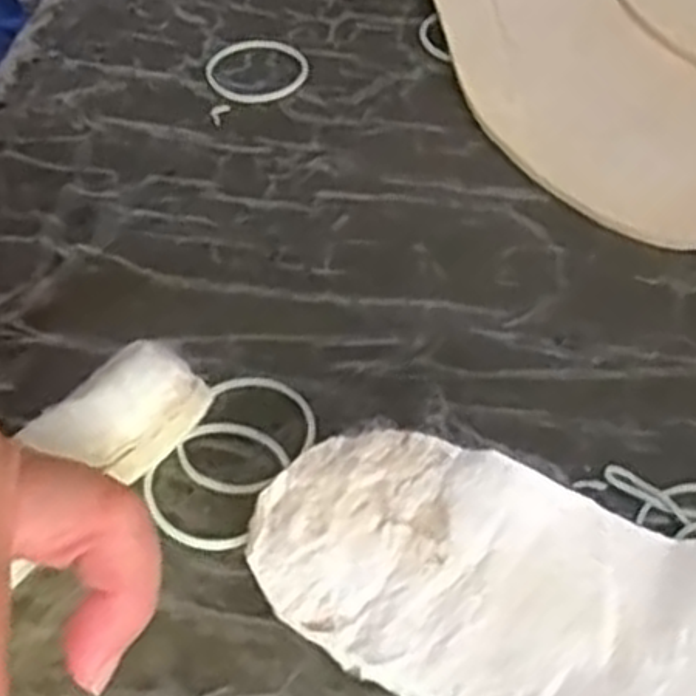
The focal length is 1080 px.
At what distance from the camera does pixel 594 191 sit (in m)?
0.390

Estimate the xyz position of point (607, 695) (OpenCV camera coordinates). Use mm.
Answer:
(61, 82, 256)

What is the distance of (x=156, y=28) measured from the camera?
0.465m

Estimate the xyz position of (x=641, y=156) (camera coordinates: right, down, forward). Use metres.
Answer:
(0.110, -0.072, 0.397)

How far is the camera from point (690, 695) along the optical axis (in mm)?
257

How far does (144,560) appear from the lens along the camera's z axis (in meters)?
0.219

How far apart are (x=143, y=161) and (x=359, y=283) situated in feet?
0.352

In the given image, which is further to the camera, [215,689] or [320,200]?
[320,200]

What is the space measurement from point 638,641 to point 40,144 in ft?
0.927

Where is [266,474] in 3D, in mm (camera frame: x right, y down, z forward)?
(-24, 37, 322)

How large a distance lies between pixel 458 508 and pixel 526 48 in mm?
225

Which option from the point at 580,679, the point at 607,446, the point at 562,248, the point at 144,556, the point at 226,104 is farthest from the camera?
the point at 226,104

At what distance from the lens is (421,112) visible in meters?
0.428

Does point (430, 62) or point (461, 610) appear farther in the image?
point (430, 62)

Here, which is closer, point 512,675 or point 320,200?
point 512,675

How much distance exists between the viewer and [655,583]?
0.275m

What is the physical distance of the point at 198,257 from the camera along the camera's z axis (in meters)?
0.377

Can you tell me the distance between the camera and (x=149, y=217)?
391 mm

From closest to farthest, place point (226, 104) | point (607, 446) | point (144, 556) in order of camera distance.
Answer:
1. point (144, 556)
2. point (607, 446)
3. point (226, 104)

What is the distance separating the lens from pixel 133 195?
1.313 ft

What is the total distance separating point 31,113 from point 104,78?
34 mm

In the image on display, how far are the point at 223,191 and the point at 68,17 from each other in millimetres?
135

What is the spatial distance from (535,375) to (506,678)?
0.363 ft
